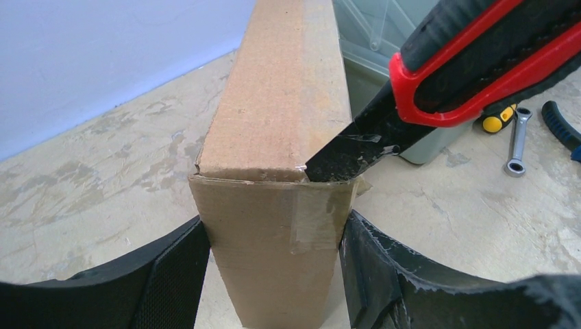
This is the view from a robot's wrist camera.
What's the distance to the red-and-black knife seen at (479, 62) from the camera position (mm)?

69 millimeters

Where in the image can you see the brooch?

Not in the image

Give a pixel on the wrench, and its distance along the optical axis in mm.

(517, 140), 361 millimeters

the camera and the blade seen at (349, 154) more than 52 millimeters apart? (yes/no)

Yes

